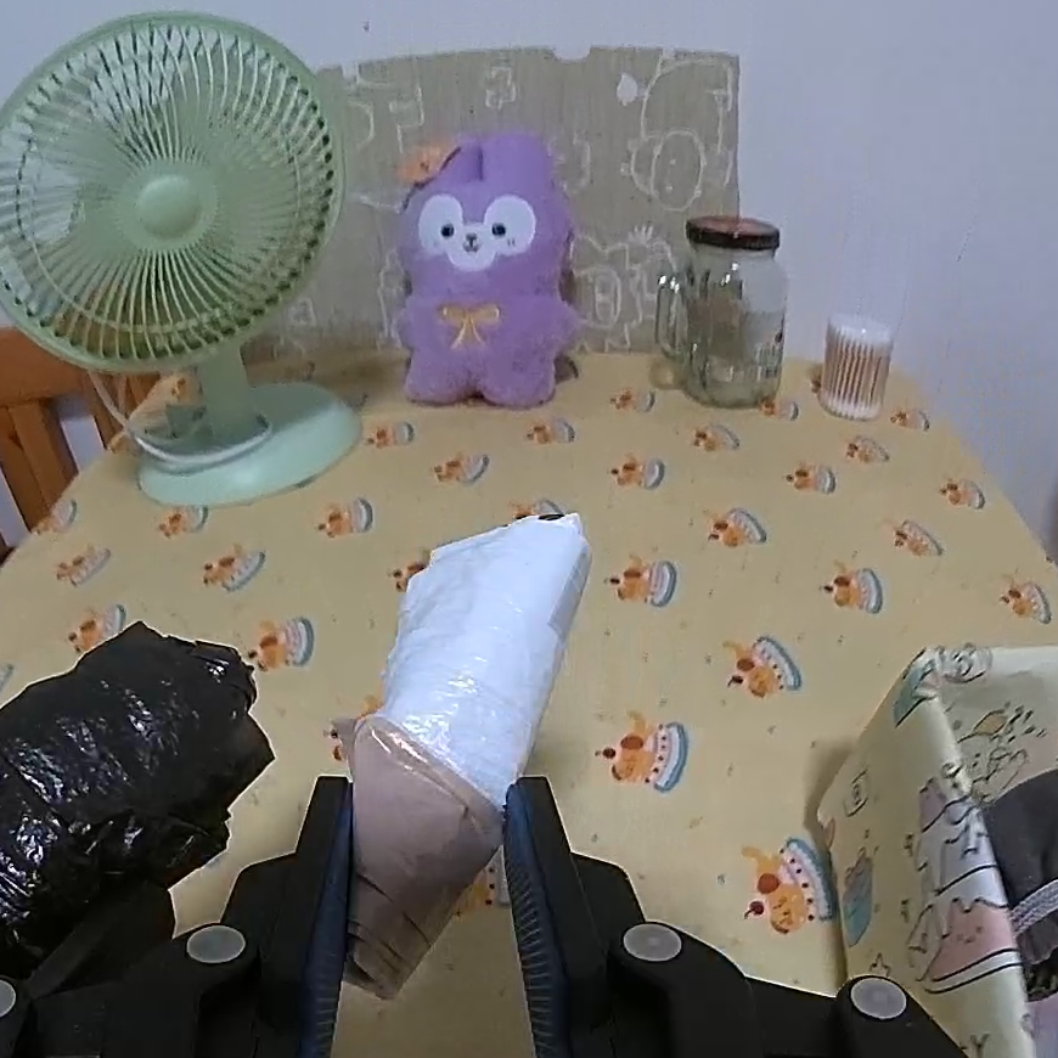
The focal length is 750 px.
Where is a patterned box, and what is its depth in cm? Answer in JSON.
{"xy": [922, 749], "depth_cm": 16.8}
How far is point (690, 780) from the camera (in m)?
0.281
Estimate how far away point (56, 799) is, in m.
0.108
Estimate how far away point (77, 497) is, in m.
0.534
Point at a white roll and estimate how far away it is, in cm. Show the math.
Pixel: (484, 662)
Edge pixels: (361, 717), (521, 770)
Apparent span = sqrt((521 - 361)^2 + (770 - 717)^2) = 169 px
True span: about 2.8 cm
Distance from the camera = focal length * true span / apparent span = 750 * 2.8 / 169 = 12.4 cm
